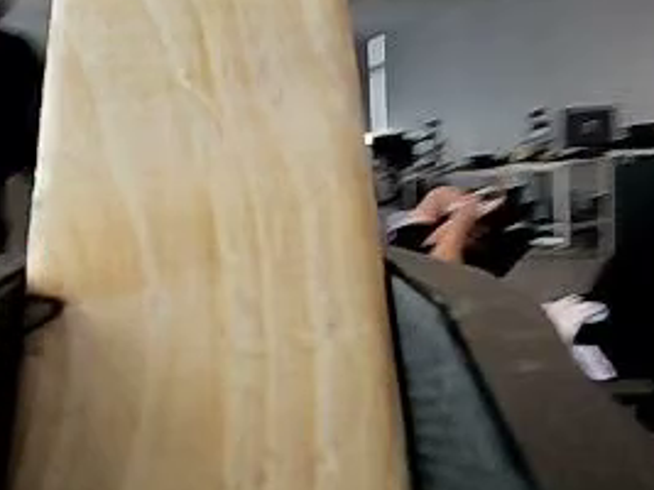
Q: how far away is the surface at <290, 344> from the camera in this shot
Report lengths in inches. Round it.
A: ~3 inches
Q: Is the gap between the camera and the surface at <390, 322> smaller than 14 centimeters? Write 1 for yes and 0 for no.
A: 1
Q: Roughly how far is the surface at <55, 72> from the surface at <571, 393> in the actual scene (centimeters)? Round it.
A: ~7 centimeters
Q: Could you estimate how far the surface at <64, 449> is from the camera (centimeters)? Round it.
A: ~7 centimeters
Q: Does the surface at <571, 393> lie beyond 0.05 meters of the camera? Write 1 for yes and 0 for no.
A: 1
